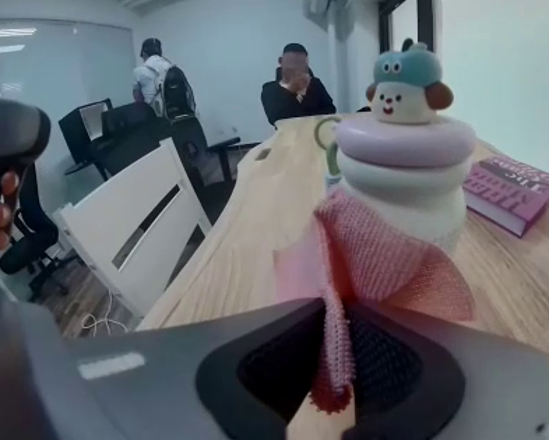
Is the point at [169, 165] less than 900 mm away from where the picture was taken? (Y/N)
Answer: Y
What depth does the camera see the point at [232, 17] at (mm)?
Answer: approximately 2361 mm
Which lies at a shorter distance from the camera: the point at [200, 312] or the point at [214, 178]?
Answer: the point at [200, 312]
